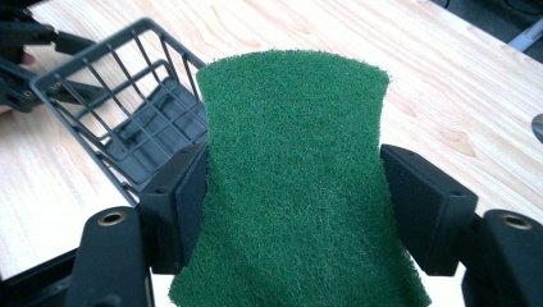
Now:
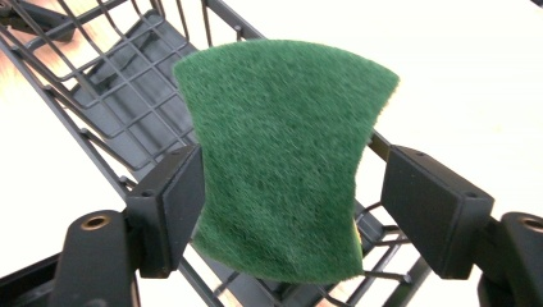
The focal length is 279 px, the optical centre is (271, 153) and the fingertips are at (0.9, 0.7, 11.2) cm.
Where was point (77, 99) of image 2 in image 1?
[111, 153]
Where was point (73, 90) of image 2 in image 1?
[107, 144]
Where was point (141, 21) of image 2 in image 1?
[160, 86]
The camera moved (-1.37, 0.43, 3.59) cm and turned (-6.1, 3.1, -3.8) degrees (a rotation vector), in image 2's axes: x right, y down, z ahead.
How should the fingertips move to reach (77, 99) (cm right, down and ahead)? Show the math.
Same point in image 1: (111, 153)
Lens distortion: small, but the parallax is too slight for a reliable depth
Depth ≈ 20.5 cm
Right of the camera = (x - centre x) · depth / focal length = (77 - 271) · 20.5 / 279 = -14.3 cm
Down from the camera = (y - centre y) · depth / focal length = (99 - 153) · 20.5 / 279 = -4.0 cm
Offset = (right, down, depth) - fingertips = (-14.3, -4.0, 20.5) - (0.9, 0.7, 11.2) = (-15.2, -4.7, 9.3) cm
Is that point where the fingertips would close? no
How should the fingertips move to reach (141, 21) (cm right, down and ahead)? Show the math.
Same point in image 1: (160, 86)
Lens distortion: small, but the parallax is too slight for a reliable depth
Depth ≈ 21.1 cm
Right of the camera = (x - centre x) · depth / focal length = (141 - 271) · 21.1 / 279 = -9.8 cm
Down from the camera = (y - centre y) · depth / focal length = (21 - 153) · 21.1 / 279 = -10.0 cm
Offset = (right, down, depth) - fingertips = (-9.8, -10.0, 21.1) - (0.9, 0.7, 11.2) = (-10.7, -10.7, 9.9) cm
Is that point where the fingertips would close? no
